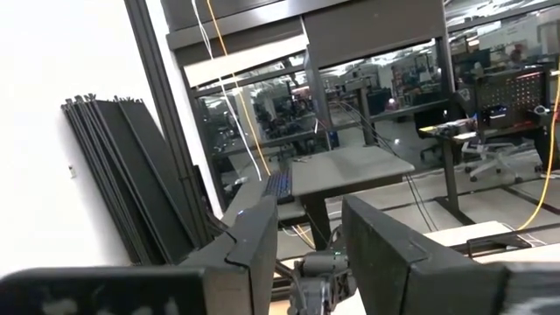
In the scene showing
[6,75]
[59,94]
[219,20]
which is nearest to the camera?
[6,75]

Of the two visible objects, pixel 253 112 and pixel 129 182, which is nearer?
pixel 129 182

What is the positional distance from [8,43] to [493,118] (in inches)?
151.68

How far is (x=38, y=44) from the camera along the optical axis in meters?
2.519

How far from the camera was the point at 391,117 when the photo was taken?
3.522 metres

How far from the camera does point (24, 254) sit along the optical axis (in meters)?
2.192

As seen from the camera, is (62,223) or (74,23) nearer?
(62,223)

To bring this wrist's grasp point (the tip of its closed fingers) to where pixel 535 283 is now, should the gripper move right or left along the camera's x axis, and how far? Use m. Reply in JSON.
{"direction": "right", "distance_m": 0.020}

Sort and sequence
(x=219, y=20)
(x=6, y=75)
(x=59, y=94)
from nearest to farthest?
(x=6, y=75), (x=59, y=94), (x=219, y=20)

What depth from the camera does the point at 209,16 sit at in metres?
3.268

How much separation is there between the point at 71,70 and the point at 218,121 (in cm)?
161.5

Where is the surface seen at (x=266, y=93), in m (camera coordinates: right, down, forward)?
(-0.235, -0.820, 3.575)

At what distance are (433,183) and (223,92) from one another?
2.739 meters

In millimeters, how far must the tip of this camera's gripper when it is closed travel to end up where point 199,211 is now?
617

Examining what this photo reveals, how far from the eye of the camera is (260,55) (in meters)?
3.412

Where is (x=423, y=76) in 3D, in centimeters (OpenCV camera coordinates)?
(168.0, -99.5, 342.9)

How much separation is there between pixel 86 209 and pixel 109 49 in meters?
1.736

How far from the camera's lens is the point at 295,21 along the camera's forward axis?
329.2 cm

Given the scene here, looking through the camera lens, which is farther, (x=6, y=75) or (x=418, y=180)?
(x=418, y=180)

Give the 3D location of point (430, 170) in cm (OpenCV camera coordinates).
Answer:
(187.2, 15.4, 361.9)

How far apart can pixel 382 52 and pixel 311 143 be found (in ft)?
4.538

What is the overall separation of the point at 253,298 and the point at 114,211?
314.0cm

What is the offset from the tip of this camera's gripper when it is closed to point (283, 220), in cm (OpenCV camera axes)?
(-1.5, 22.5, 99.1)

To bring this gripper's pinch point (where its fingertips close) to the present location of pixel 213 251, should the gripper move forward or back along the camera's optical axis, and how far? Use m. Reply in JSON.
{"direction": "back", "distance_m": 0.046}

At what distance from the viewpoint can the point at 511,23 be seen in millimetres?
3263

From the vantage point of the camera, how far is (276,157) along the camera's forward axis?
12.223 feet

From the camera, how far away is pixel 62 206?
2.514 m
